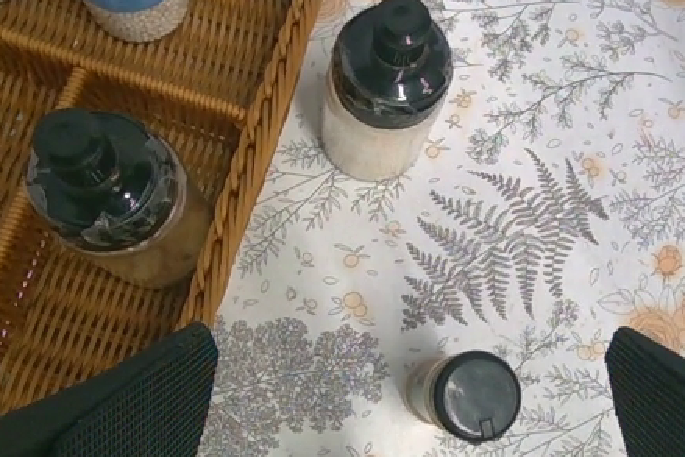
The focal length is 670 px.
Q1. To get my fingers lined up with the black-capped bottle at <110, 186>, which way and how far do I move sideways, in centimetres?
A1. Probably 12.4 cm left.

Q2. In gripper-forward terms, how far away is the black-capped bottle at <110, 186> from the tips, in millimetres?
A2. Close to 112 mm.

